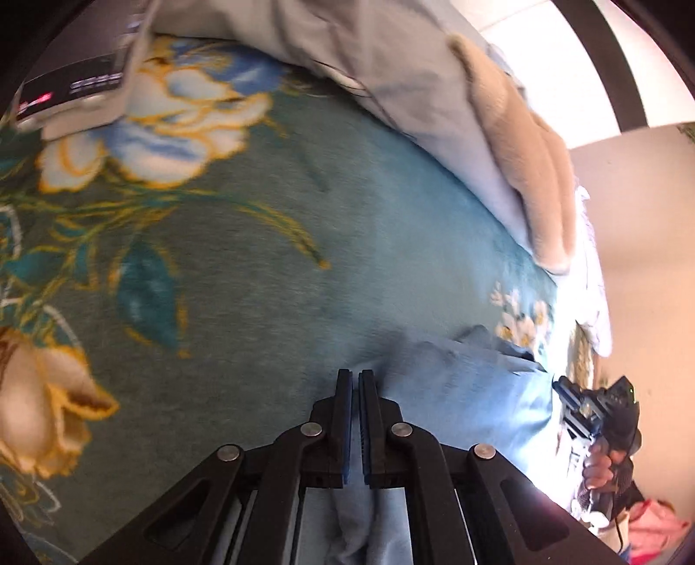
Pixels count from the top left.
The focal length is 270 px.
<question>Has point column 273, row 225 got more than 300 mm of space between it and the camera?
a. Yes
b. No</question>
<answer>b</answer>
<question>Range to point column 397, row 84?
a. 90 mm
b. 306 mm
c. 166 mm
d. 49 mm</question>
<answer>c</answer>
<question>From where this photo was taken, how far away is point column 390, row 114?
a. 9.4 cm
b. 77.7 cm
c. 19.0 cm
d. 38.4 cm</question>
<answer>c</answer>
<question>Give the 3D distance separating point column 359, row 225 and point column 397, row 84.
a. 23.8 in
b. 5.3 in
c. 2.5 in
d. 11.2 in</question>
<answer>b</answer>
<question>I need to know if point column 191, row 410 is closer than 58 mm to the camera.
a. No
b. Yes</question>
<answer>a</answer>
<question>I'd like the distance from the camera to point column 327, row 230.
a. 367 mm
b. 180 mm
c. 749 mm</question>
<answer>b</answer>
